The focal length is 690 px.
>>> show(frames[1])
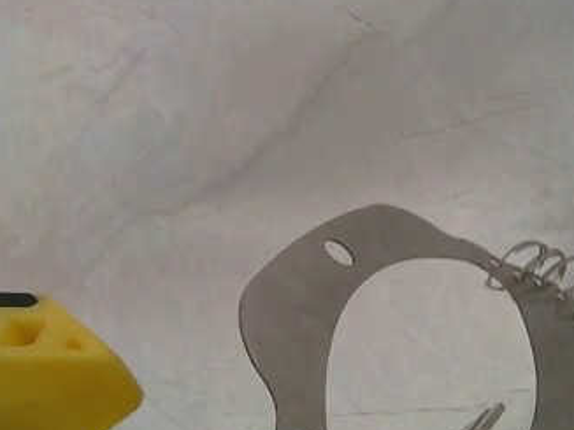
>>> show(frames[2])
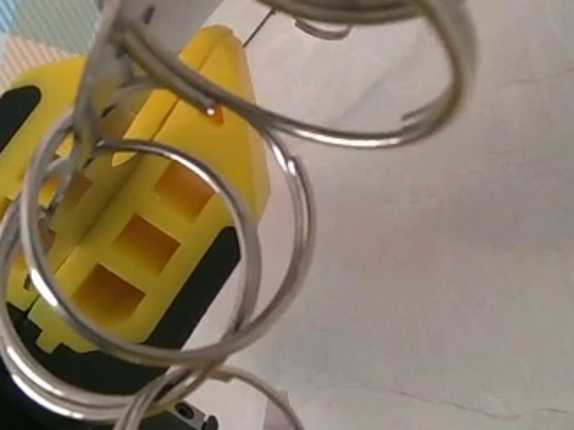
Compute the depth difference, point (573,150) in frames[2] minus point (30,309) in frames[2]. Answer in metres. 0.110 m
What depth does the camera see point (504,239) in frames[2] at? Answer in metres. 0.249 m
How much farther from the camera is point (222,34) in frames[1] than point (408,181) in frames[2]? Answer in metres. 0.114 m
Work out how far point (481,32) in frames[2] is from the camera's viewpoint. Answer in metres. 0.285 m
